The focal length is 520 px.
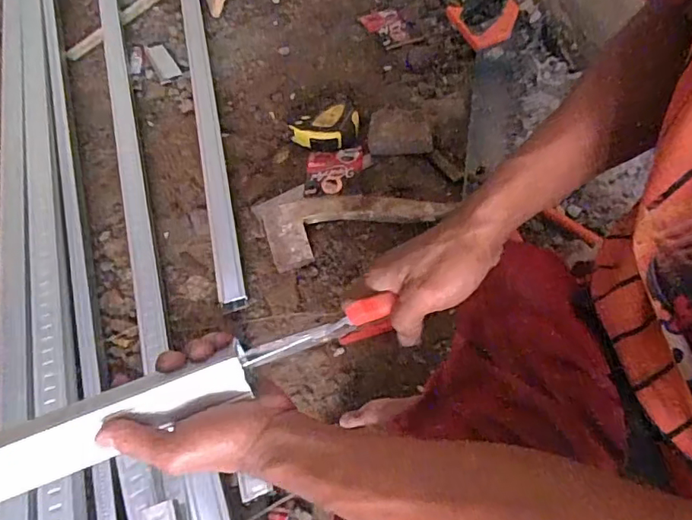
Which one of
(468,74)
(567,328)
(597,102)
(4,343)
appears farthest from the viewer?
(468,74)

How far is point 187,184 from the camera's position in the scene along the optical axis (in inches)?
32.87

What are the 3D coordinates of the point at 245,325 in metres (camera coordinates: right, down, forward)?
(-0.135, 0.085, 0.705)

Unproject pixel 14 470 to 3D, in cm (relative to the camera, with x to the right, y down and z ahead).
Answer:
(-21.8, 13.7, 35.5)

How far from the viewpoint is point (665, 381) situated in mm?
334

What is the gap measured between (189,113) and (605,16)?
707 millimetres

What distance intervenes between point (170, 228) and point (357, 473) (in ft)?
1.874

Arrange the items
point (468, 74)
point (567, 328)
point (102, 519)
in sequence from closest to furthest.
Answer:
point (567, 328) < point (102, 519) < point (468, 74)

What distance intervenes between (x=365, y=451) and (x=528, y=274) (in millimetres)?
187

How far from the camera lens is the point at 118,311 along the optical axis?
28.60 inches

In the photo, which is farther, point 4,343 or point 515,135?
point 515,135

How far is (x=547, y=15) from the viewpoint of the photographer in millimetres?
882

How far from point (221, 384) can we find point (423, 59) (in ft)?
2.523

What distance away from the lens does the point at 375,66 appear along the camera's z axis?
0.950 m

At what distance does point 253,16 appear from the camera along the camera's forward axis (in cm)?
103.9

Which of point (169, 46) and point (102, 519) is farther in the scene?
point (169, 46)

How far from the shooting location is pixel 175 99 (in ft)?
3.017

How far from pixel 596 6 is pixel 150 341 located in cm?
83.6

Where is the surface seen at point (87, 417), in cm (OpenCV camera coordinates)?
(-17.3, 10.4, 35.7)

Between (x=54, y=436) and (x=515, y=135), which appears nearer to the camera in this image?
(x=54, y=436)

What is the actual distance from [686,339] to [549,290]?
0.113 m

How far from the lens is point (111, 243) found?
0.783 meters

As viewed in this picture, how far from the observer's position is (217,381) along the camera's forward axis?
14.63 inches
